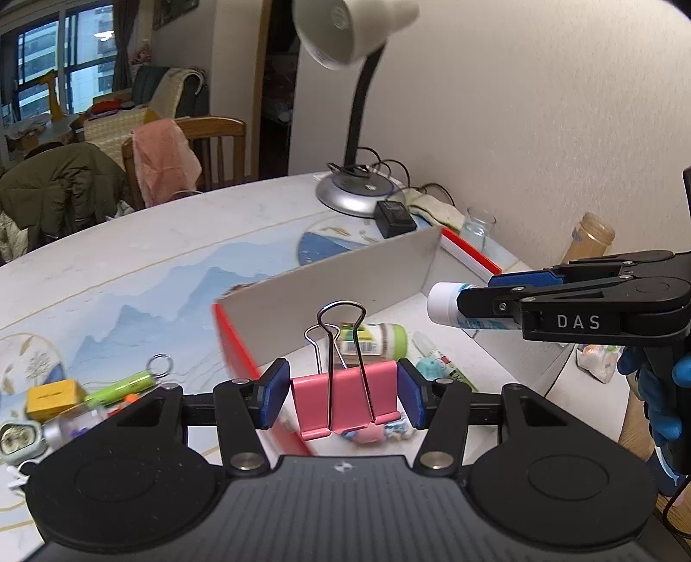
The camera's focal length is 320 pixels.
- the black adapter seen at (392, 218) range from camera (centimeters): 52.0
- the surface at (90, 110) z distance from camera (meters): 2.181
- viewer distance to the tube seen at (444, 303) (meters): 0.187
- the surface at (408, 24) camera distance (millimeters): 353
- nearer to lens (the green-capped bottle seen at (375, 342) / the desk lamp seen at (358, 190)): green-capped bottle
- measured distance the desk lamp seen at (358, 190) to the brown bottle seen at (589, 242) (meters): 0.417
